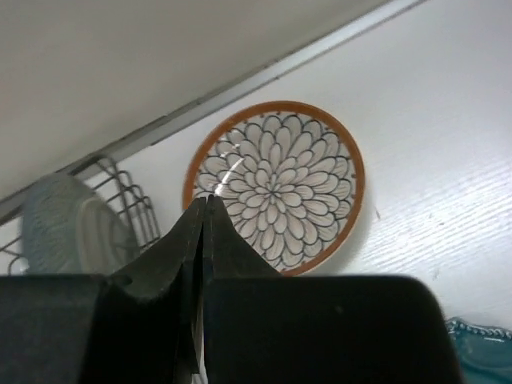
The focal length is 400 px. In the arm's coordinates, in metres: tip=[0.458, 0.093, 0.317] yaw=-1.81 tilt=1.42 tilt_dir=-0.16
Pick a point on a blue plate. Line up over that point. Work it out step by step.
Blue plate: at (498, 360)
Going straight down, the gripper lands at: (352, 310)
Offset right in the image ≈ 0.103 m
Offset up in the image ≈ -0.044 m
Image right, in the arm's axes = (cos(yaw), sin(yaw)) = (cos(-1.81), sin(-1.81)) = (-0.237, -0.972)
Image up, in the arm's axes = (-sin(yaw), cos(yaw)) = (0.972, -0.237)
Move = offset right · image right + offset up · image up = 0.103 · (-0.237, -0.972) + (-0.044) · (0.972, -0.237) = (-0.067, -0.090) m
Target = tip + move = (0.458, 0.093) + (-0.067, -0.090) = (0.391, 0.003) m
Distance to move = √((-0.067)² + (-0.090)²) = 0.112 m
Lined up already (within 0.02 m)? 0.112 ≥ 0.02, so no
